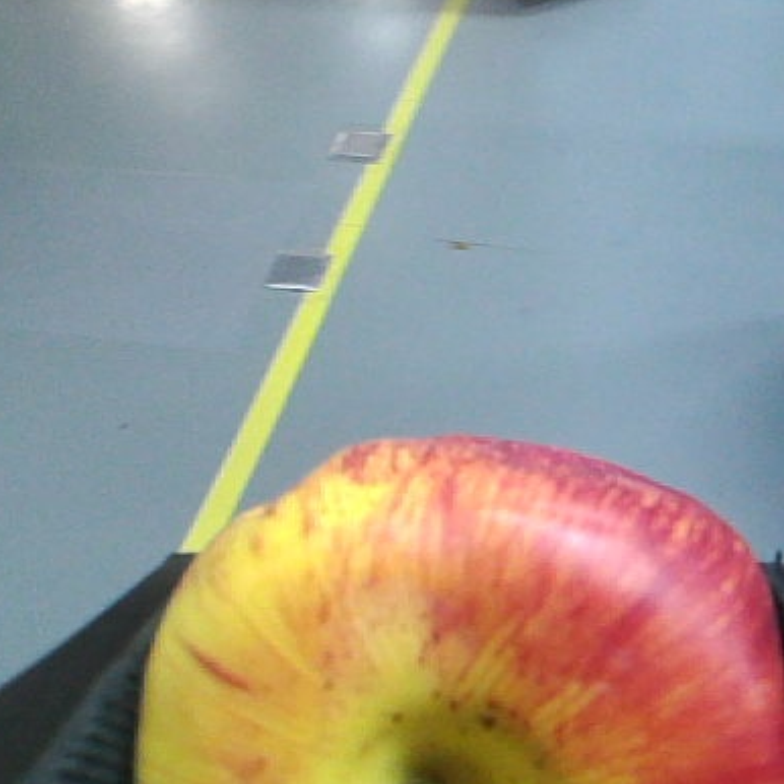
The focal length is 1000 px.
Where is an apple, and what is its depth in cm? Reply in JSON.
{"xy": [476, 667], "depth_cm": 9.2}
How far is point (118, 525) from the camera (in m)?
1.623
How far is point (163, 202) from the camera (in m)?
2.238
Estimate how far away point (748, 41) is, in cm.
251.8
